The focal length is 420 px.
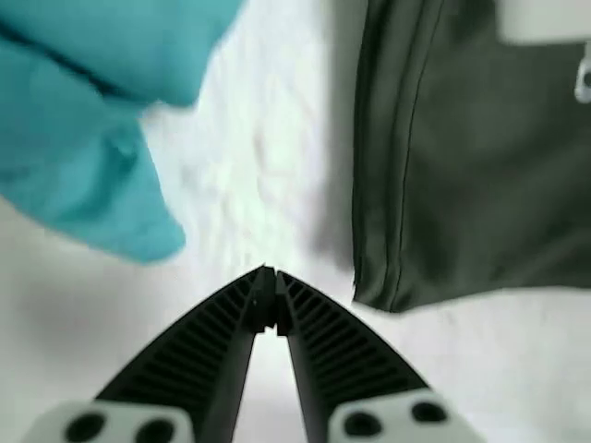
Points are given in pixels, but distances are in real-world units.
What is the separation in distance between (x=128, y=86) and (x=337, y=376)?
114 mm

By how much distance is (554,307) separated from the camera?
22.8cm

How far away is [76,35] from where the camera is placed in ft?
0.41

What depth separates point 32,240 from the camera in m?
0.21

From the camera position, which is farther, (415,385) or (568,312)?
(568,312)

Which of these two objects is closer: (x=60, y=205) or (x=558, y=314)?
(x=60, y=205)

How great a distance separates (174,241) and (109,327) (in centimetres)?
8.5

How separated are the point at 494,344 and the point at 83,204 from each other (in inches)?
8.90

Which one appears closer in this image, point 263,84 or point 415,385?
point 415,385

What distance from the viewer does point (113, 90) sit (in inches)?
5.74

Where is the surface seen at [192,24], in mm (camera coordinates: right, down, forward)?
(-32, -62, 132)

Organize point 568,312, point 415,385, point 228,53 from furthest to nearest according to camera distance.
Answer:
point 568,312 > point 228,53 > point 415,385

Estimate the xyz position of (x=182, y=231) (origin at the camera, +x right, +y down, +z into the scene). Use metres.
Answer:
(-0.053, 0.005, 0.197)

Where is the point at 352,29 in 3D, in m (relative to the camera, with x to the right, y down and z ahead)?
(0.024, -0.080, 0.175)

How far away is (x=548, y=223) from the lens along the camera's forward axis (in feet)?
0.66

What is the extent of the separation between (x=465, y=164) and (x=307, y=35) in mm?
92

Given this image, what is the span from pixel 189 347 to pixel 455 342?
0.19m

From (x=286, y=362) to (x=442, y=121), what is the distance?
15.6 cm

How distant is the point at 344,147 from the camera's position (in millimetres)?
194

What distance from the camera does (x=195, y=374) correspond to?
89 millimetres

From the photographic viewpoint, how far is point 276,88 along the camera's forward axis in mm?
184

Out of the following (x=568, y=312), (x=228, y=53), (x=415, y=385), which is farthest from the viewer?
(x=568, y=312)

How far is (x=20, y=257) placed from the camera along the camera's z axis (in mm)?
218
